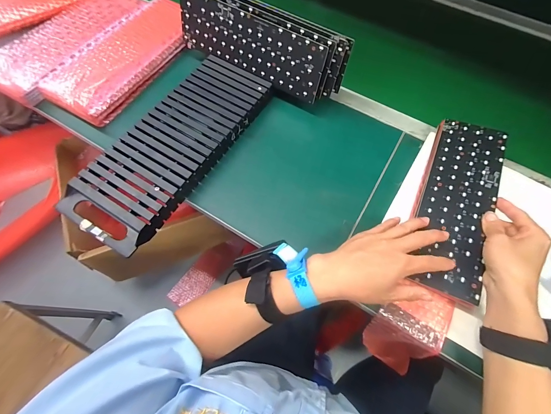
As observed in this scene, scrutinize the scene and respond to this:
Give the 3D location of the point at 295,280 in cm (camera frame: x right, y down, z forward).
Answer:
(2.3, 7.9, 29.9)

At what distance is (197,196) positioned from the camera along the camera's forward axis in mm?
424

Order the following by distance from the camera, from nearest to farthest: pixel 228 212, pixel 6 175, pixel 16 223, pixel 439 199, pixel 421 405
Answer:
1. pixel 439 199
2. pixel 228 212
3. pixel 421 405
4. pixel 16 223
5. pixel 6 175

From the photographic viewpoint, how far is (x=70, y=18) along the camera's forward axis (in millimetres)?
565

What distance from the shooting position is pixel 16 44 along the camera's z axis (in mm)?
531

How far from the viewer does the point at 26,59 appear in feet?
1.695

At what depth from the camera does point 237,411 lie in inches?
9.19

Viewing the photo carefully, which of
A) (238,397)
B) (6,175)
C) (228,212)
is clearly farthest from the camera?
(6,175)

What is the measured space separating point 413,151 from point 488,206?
139 millimetres

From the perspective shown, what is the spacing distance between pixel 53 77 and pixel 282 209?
1.512 ft

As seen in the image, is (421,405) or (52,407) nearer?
(52,407)

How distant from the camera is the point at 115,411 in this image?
0.676 feet

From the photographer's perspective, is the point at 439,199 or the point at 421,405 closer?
the point at 439,199

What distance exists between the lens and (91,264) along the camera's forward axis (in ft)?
2.815

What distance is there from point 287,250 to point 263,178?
0.182 metres

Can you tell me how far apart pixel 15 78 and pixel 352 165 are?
0.610m

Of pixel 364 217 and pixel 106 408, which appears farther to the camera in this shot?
pixel 364 217

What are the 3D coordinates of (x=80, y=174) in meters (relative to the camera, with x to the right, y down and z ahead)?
(-0.273, -0.047, 0.399)

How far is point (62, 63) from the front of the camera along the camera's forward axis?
506mm

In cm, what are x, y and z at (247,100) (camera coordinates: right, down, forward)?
(-4.7, -18.0, 45.6)

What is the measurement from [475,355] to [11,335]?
853mm

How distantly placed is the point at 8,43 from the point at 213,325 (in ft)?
2.181

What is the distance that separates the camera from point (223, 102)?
1.490 feet
